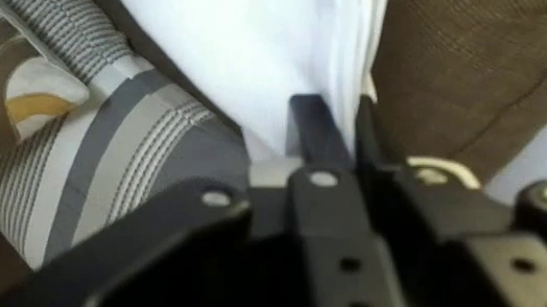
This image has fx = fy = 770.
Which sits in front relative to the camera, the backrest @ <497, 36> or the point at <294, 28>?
The closer one is the point at <294, 28>.
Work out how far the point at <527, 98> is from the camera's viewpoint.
It's 57.8 cm away.
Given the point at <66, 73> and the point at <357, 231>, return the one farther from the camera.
the point at <66, 73>
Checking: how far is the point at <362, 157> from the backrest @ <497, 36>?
I get 41.5 cm.
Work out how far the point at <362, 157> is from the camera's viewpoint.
About 14.8 cm.
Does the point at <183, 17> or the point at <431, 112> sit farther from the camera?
That would be the point at <431, 112>.
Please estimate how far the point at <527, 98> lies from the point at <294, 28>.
I'd say 43.9 cm.
